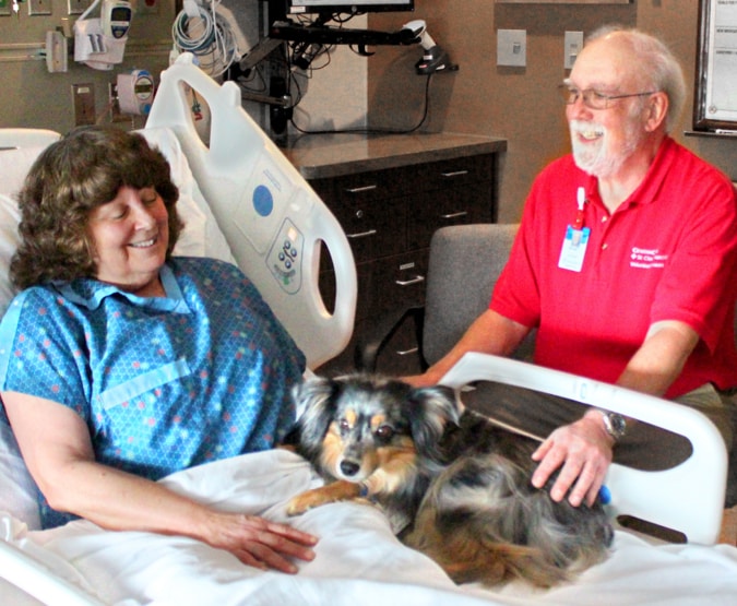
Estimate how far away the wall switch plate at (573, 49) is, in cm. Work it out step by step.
Edges: (570, 30), (569, 69)
Physical span ≈ 14.1 cm
Span in the image = √((570 − 569)² + (69 − 30)²) = 39 px
Focal length ≈ 1050 px
Distance = focal length × physical span ÷ span in the image = 1050 × 14.1 ÷ 39 = 379.6 cm
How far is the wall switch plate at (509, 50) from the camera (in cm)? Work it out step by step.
Edges: (511, 29), (511, 67)
Physical span ≈ 14.7 cm
Span in the image = 67 − 29 = 38 px
Distance = focal length × physical span ÷ span in the image = 1050 × 14.7 ÷ 38 = 406.2 cm
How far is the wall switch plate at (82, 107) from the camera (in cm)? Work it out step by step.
Edges: (82, 83), (85, 125)
Physical span ≈ 13.9 cm
Span in the image = √((85 − 82)² + (125 − 83)²) = 42 px
Distance = focal length × physical span ÷ span in the image = 1050 × 13.9 ÷ 42 = 347.5 cm
